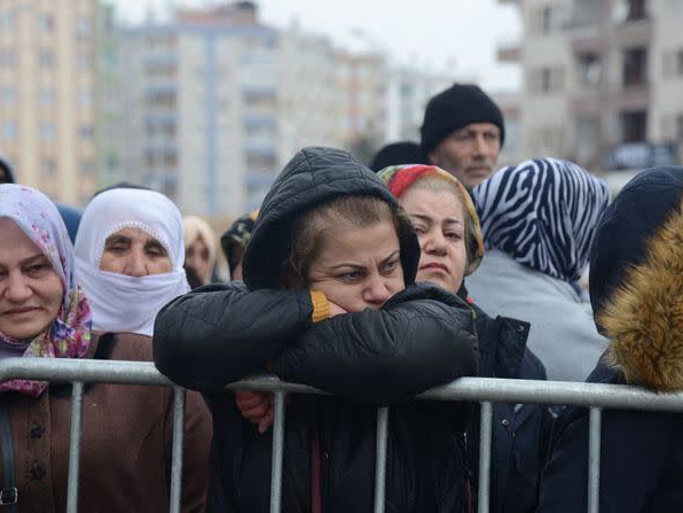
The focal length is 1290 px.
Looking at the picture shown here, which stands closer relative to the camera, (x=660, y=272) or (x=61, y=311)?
(x=660, y=272)

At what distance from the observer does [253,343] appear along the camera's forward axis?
2901 mm

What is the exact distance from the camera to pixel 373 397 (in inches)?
114

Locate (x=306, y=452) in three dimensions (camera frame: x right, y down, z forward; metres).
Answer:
(-0.08, 0.46, 3.05)

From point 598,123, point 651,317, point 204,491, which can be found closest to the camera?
point 651,317

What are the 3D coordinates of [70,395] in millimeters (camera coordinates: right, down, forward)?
(-735, 376, 3495)

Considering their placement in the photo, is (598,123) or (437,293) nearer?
(437,293)

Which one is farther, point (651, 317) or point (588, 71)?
point (588, 71)

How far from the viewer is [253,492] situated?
306 cm

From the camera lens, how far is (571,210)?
177 inches

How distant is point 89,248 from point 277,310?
2191mm

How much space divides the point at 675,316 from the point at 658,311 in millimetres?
39

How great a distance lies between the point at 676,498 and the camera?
300 cm

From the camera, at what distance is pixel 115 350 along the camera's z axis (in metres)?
3.66

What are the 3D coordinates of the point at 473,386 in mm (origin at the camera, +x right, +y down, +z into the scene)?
(305, 298, 2971)

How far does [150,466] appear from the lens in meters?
3.53

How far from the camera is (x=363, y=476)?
300cm

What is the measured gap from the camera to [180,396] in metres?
3.12

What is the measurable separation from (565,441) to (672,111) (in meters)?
56.3

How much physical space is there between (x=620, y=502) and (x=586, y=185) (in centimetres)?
183

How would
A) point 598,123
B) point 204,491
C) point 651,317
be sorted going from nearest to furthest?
point 651,317 → point 204,491 → point 598,123

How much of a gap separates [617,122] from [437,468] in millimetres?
58538

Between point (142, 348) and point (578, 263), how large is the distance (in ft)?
5.44
